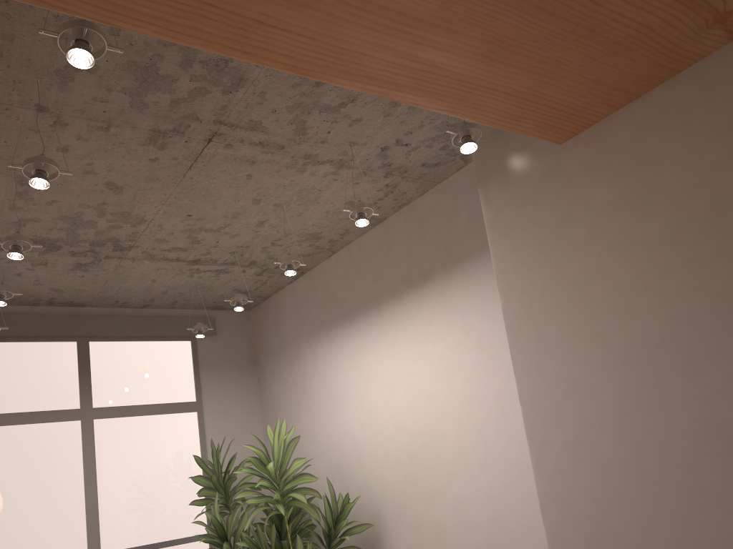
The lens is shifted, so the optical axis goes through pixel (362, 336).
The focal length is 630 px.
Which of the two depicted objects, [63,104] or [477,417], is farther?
[477,417]

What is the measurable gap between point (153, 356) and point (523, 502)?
3726mm

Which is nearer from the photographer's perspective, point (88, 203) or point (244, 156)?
point (244, 156)

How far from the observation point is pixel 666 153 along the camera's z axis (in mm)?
2123

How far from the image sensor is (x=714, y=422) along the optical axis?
1998 mm

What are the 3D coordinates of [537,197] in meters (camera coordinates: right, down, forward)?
(0.72, -0.56, 2.57)

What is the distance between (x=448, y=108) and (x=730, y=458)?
143 cm

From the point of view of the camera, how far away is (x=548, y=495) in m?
2.53

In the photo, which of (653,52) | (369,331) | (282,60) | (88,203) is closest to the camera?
(282,60)

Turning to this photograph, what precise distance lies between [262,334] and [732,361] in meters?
4.84

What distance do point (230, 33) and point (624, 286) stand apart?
154 centimetres

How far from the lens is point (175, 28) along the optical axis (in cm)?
156

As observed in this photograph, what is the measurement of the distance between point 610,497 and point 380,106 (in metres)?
2.08

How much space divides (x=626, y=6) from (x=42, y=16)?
1.95 metres

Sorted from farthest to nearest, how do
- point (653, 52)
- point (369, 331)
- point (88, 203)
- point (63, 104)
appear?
point (369, 331)
point (88, 203)
point (63, 104)
point (653, 52)

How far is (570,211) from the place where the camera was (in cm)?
244

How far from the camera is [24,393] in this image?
5.18m

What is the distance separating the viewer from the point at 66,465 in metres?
5.22

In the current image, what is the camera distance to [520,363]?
265 centimetres

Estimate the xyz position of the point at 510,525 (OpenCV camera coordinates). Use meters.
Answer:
(0.85, 1.09, 3.63)

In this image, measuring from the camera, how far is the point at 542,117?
88.5 inches

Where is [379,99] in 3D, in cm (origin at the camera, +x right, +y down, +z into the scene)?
(8, -115, 307)

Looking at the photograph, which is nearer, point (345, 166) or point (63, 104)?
point (63, 104)
